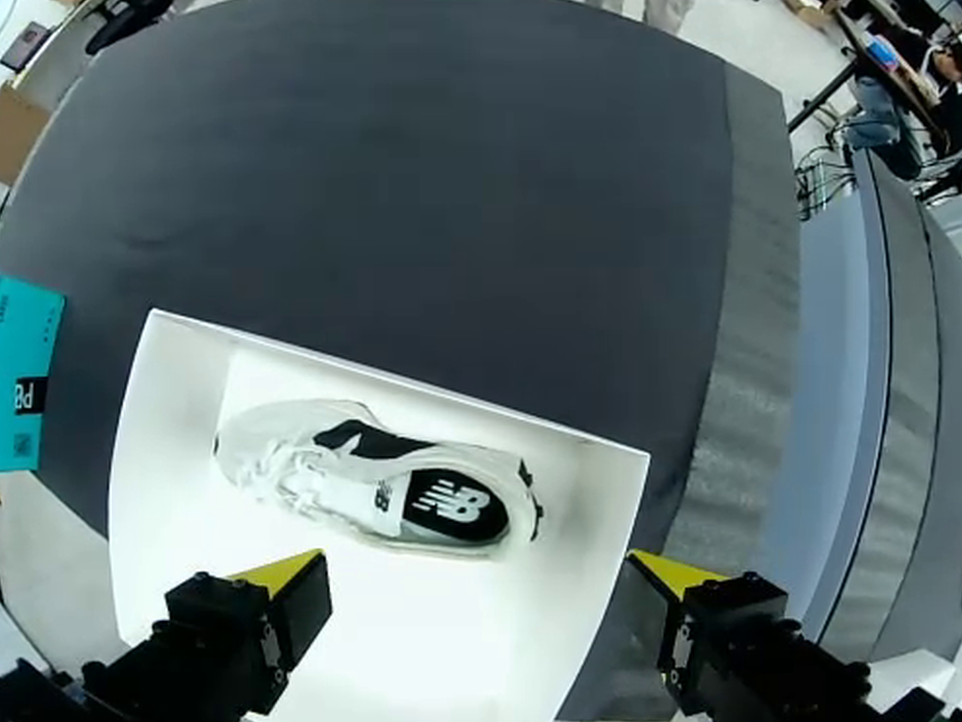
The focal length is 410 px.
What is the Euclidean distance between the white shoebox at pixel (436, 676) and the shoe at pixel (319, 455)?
26.7 centimeters
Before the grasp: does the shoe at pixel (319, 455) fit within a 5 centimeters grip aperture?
no
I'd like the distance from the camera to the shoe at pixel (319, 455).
29.3 centimeters
